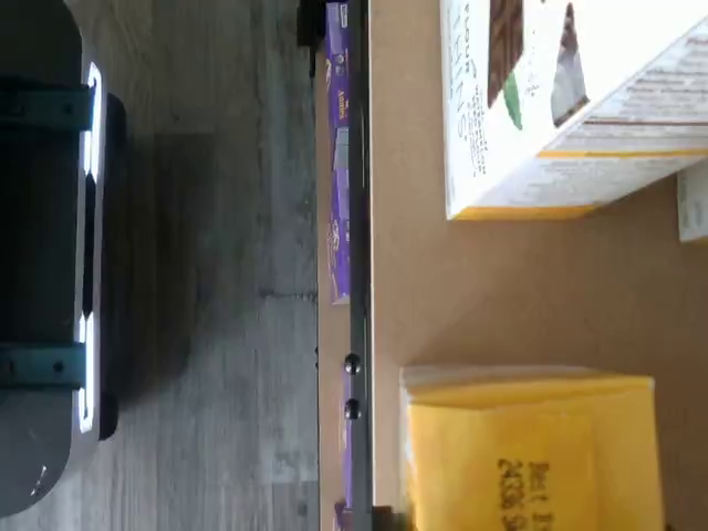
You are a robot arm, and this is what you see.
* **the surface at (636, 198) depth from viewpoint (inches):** 10.7
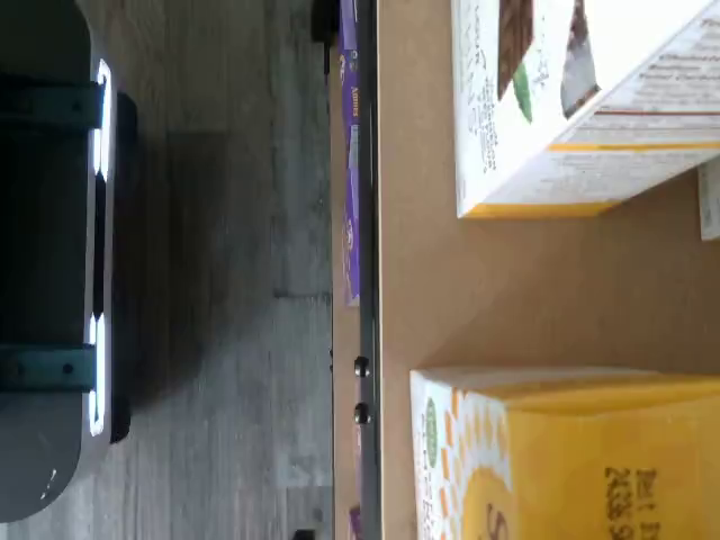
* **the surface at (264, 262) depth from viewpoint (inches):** 38.4
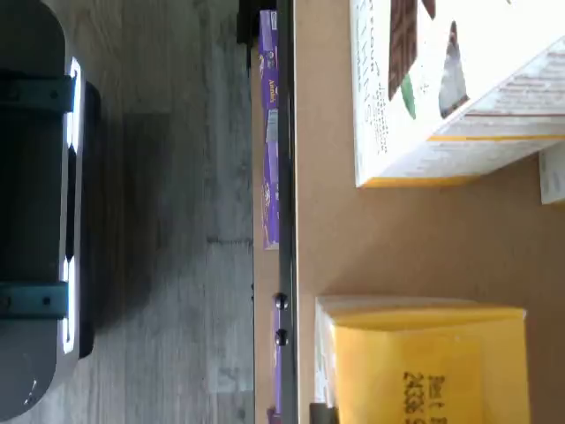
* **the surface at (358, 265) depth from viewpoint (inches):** 10.2
